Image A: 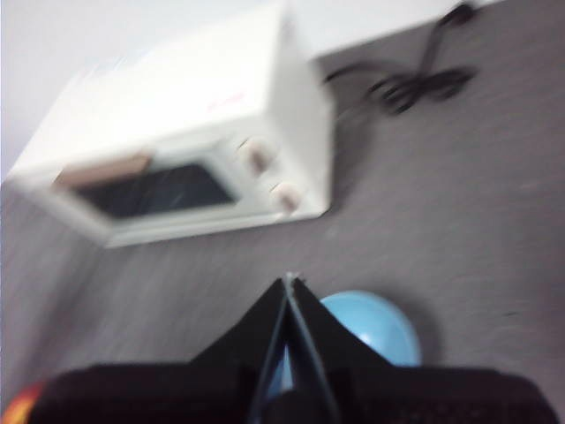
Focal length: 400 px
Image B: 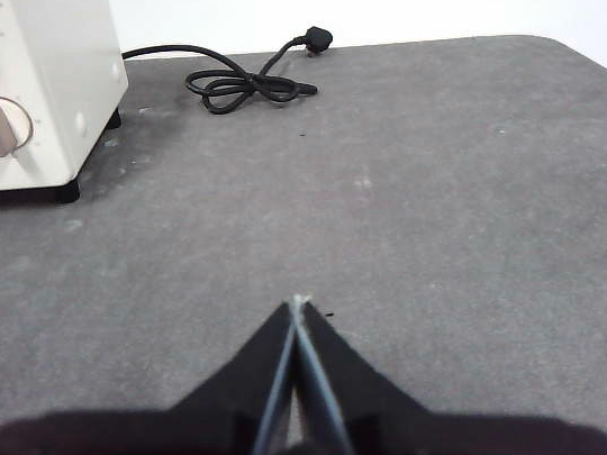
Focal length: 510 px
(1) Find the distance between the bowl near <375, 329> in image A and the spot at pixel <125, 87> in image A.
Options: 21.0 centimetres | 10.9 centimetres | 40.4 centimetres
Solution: 40.4 centimetres
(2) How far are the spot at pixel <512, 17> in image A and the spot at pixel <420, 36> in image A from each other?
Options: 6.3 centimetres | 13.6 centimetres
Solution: 13.6 centimetres
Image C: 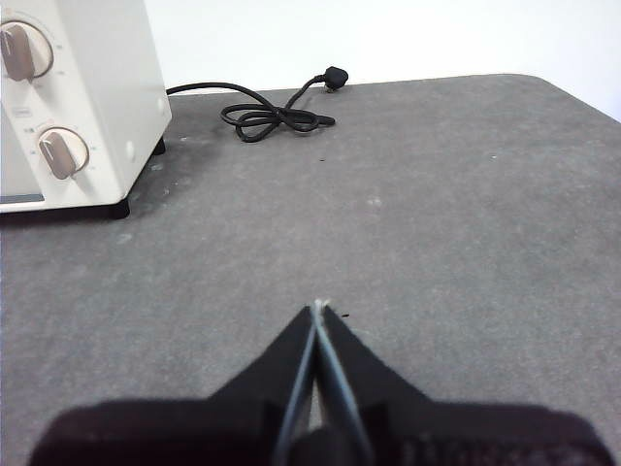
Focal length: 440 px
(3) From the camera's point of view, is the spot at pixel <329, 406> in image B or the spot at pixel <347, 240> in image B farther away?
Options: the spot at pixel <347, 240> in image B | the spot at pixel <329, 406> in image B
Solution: the spot at pixel <347, 240> in image B
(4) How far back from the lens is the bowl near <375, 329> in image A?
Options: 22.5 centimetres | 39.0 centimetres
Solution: 39.0 centimetres
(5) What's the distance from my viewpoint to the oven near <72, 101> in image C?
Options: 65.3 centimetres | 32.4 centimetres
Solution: 32.4 centimetres
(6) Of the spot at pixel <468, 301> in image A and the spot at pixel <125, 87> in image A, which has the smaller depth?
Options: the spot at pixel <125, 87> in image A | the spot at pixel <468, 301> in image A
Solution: the spot at pixel <468, 301> in image A
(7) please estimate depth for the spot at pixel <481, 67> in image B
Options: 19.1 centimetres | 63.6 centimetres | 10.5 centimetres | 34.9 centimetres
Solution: 63.6 centimetres
